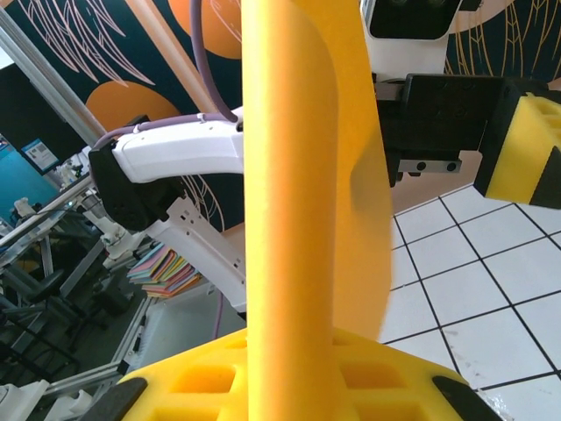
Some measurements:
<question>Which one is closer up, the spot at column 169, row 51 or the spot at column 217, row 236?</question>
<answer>The spot at column 217, row 236</answer>
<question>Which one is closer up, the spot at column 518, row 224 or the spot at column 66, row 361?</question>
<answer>The spot at column 518, row 224</answer>
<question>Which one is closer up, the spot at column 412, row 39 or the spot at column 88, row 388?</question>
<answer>The spot at column 412, row 39</answer>
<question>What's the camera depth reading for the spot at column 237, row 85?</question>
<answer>0.68 m</answer>
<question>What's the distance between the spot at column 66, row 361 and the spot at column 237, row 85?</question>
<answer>2.70 m</answer>
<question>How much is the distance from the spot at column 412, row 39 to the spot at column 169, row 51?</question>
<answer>0.59 m</answer>
